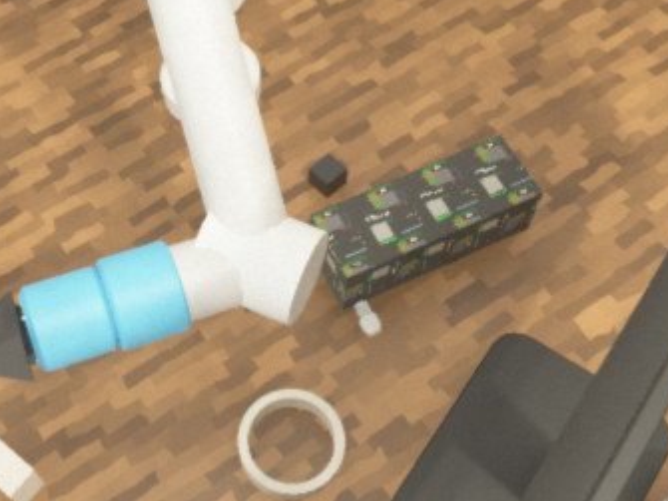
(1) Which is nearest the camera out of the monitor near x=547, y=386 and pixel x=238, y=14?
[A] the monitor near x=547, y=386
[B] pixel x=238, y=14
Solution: A
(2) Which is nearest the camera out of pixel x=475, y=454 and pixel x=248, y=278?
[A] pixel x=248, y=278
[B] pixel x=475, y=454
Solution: A
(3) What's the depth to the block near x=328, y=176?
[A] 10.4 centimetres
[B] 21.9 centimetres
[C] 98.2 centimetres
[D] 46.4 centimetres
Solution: C
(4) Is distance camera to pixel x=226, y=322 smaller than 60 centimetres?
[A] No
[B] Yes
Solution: A
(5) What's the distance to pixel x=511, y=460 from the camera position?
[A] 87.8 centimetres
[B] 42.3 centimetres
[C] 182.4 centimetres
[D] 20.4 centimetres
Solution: A
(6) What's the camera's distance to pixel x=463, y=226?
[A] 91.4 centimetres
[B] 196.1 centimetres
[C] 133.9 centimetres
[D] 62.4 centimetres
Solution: A
